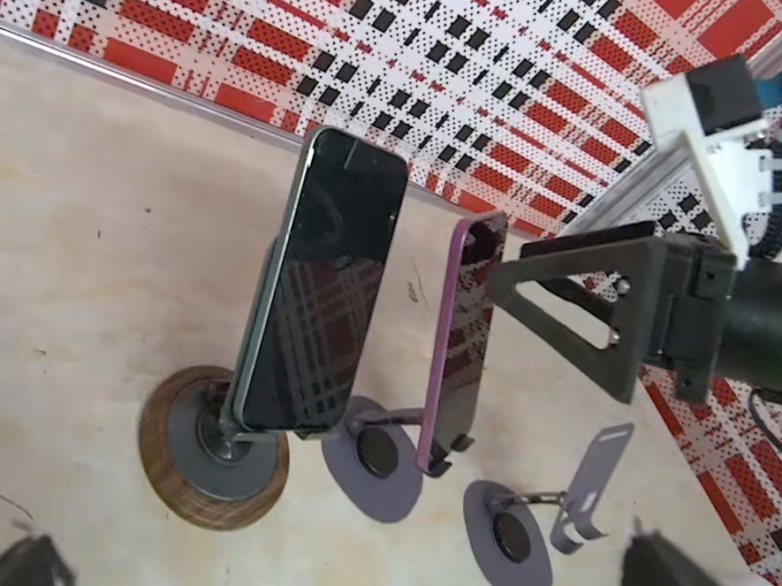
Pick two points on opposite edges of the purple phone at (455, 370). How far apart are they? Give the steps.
Actual size ≈ 14.9 cm
Opposite edges: (438, 475), (482, 216)
Size in the image = sqrt((482 - 438)^2 + (475 - 216)^2) = 263 px
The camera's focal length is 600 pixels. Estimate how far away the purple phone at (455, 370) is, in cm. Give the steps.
Distance from the camera = focal length * actual size / size in the image = 600 * 14.9 / 263 = 34.0 cm
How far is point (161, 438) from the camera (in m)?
0.326
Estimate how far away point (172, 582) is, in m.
0.294
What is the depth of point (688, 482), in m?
0.663
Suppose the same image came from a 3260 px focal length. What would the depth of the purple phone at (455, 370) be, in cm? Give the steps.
Distance from the camera = focal length * actual size / size in the image = 3260 * 14.9 / 263 = 184.7 cm
